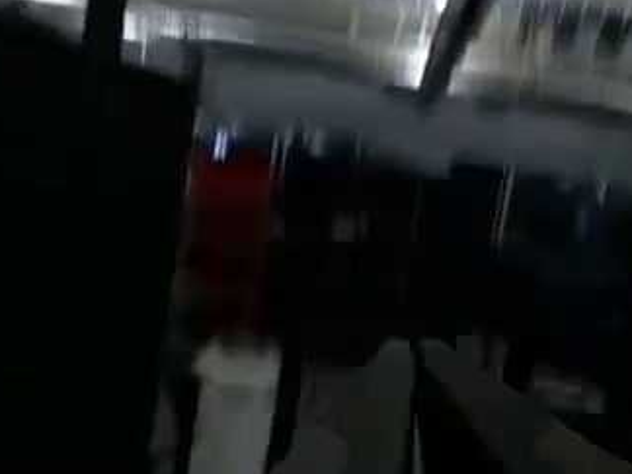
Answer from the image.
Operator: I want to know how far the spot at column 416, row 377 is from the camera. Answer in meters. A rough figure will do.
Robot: 0.09 m
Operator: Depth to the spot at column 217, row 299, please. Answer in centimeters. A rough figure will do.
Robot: 271 cm
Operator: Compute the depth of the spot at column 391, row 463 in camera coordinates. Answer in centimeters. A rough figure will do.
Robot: 6 cm
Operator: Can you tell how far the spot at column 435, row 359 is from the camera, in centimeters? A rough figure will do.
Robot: 10 cm
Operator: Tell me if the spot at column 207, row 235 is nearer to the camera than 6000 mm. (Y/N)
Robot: Y
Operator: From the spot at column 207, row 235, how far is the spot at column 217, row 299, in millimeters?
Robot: 278 mm
